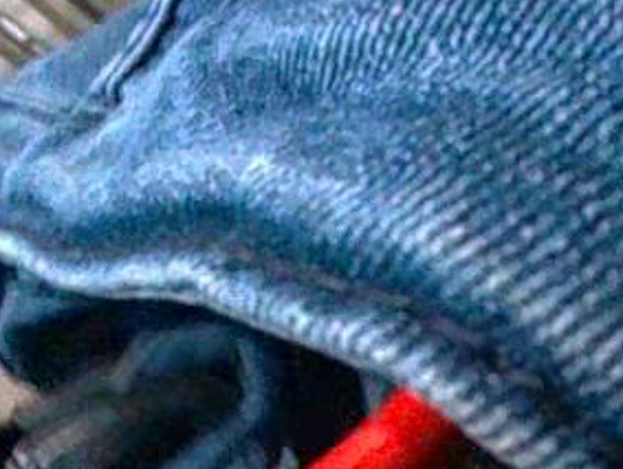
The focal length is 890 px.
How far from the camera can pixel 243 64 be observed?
0.076m

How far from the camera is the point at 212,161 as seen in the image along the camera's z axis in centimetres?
7.1

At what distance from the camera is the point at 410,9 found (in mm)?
66

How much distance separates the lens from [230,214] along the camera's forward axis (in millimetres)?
67

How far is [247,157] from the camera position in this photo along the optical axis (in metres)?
0.068

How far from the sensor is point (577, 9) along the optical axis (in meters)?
0.059

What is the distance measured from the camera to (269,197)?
64 mm

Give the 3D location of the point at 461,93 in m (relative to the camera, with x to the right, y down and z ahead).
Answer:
(0.010, -0.010, 0.059)

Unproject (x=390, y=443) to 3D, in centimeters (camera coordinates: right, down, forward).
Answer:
(0.6, 1.5, 6.4)

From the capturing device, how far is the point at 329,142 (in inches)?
2.52

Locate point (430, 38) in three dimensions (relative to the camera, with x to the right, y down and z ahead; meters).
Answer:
(0.009, -0.014, 0.063)

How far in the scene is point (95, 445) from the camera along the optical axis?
190mm

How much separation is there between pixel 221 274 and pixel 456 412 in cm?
2.1
